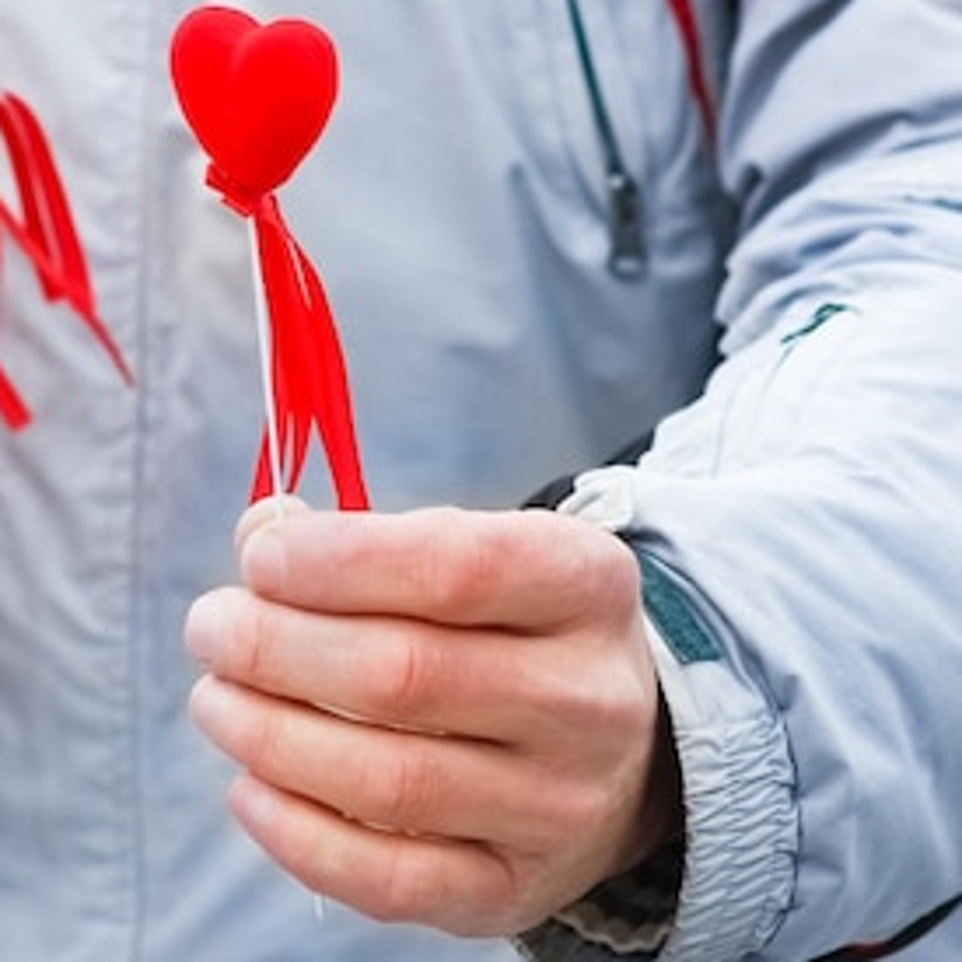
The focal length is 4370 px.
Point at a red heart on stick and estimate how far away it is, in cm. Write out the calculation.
Pixel: (253, 96)
Endpoints: (225, 8), (278, 187)
Apparent span = sqrt((278 - 225)^2 + (187 - 8)^2) = 187 px
Actual span ≈ 3.8 cm
Depth = focal length * actual span / apparent span = 4370 * 3.8 / 187 = 88.8 cm
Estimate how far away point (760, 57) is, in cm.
108.7
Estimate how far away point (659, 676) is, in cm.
89.6
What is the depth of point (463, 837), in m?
0.893
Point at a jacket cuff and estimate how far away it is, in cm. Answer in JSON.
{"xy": [718, 806], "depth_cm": 89.7}
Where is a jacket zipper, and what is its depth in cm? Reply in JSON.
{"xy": [585, 64], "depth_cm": 109.7}
